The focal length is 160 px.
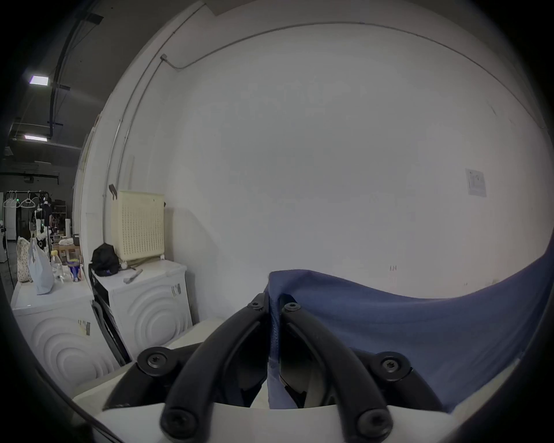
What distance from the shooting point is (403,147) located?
0.651 m

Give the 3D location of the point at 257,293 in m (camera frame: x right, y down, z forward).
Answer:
(-0.119, 0.424, 0.916)

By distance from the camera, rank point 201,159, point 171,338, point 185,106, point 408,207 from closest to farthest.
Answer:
point 408,207
point 171,338
point 201,159
point 185,106

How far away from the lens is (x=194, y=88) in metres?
1.124

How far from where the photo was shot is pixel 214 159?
1.015 meters

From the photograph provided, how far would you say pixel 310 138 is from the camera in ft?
2.669

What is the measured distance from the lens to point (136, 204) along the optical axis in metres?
0.794

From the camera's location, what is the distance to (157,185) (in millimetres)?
1245

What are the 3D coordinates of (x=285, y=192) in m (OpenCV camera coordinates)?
(0.045, -0.160, 0.860)

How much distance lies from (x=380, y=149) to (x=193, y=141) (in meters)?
1.291

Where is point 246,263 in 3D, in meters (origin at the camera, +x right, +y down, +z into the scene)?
(-0.183, 0.244, 0.939)

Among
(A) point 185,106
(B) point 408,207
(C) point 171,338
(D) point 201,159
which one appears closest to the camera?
(B) point 408,207

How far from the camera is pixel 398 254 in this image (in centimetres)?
67.5

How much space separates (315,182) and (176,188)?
106.0 centimetres

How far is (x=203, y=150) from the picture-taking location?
41.39 inches

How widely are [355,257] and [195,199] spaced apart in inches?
42.47

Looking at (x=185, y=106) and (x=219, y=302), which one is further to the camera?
(x=185, y=106)

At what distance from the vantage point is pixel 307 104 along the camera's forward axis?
811 millimetres

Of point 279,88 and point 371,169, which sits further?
point 279,88

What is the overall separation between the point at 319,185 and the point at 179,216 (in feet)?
3.411

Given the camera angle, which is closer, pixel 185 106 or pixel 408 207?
pixel 408 207

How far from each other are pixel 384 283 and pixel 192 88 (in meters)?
2.215

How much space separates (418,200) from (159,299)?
1518 millimetres
